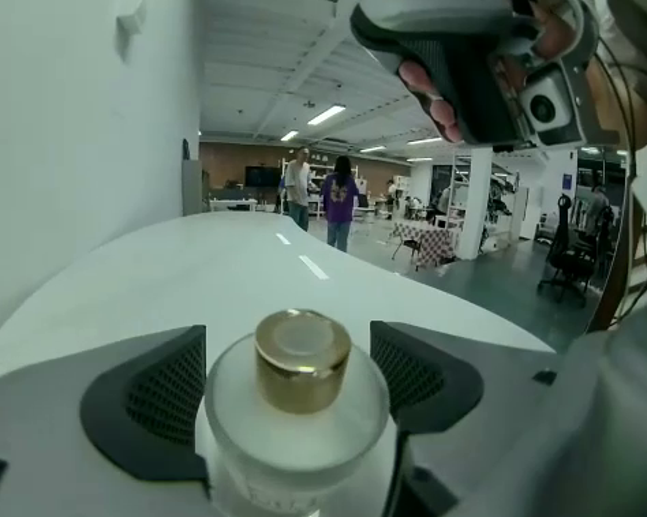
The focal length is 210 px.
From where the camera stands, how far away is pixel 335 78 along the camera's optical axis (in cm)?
228.4

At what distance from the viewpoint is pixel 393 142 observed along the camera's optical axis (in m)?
4.41

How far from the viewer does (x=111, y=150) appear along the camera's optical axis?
0.28 metres

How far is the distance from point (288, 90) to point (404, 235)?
2774mm

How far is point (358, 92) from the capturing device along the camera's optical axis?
8.837ft

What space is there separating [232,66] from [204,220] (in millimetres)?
2621

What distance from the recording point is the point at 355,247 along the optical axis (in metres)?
3.88

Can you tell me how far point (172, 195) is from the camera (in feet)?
2.92

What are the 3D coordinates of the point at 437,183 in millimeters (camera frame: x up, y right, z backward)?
(1841, 2973, -4841)

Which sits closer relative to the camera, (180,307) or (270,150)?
(180,307)

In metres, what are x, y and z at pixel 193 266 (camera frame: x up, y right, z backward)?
(-0.019, -0.220, -0.309)

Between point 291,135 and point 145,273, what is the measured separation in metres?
4.72

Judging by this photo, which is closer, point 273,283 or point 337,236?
point 273,283

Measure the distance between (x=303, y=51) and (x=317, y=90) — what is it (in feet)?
3.49

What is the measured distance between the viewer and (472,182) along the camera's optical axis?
2551 mm

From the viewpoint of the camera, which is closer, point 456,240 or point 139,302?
point 139,302

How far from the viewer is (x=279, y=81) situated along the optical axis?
7.527 ft
